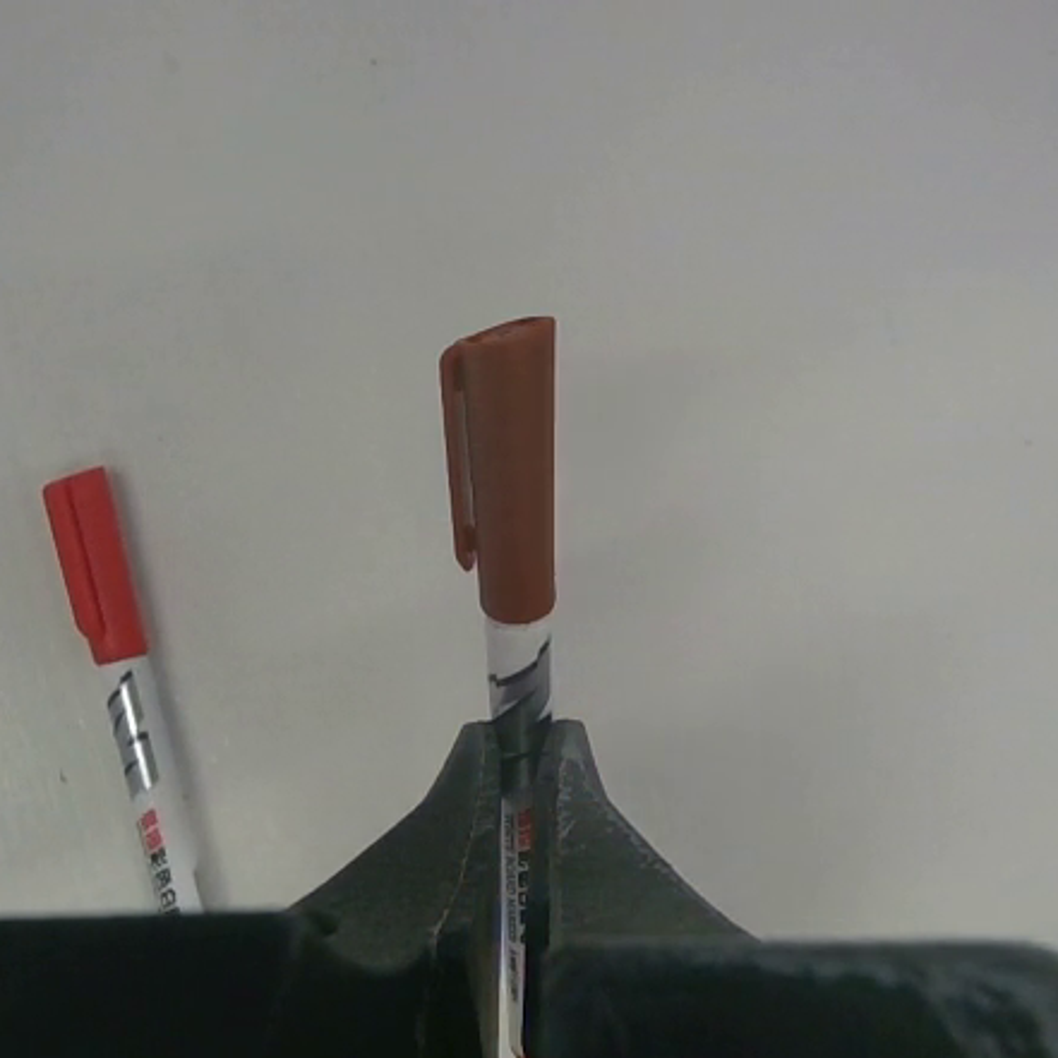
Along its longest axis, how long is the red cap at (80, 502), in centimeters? 3.8 cm.
